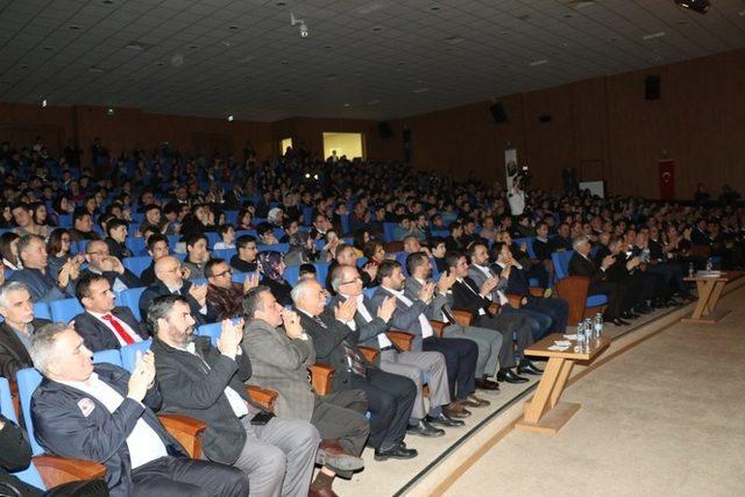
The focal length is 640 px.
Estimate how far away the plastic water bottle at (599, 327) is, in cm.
428.5
